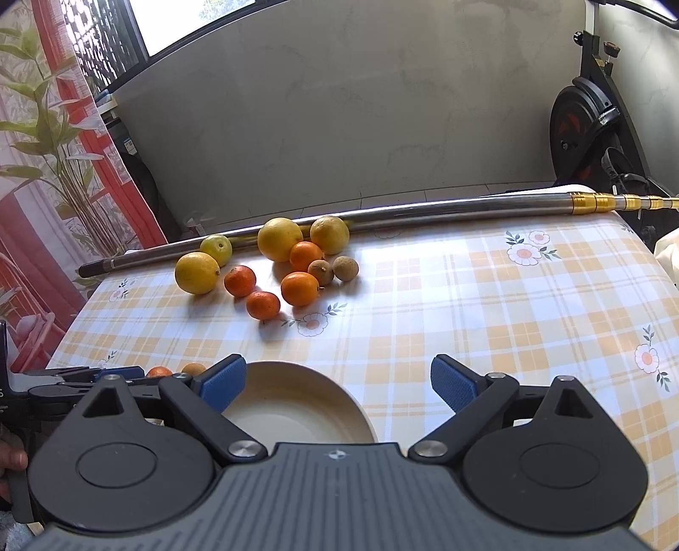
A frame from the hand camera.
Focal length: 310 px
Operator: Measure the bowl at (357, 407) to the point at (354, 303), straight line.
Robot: It's about 13.0 centimetres.
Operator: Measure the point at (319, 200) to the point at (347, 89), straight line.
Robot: It's about 56.8 centimetres.
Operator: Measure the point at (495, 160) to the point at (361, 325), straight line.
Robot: It's about 128.5 centimetres.
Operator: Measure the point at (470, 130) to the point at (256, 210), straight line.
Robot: It's about 111.5 centimetres.
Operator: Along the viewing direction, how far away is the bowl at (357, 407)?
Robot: It's roughly 20.6 centimetres from the lens.
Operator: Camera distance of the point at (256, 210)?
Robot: I'd estimate 159.4 centimetres.
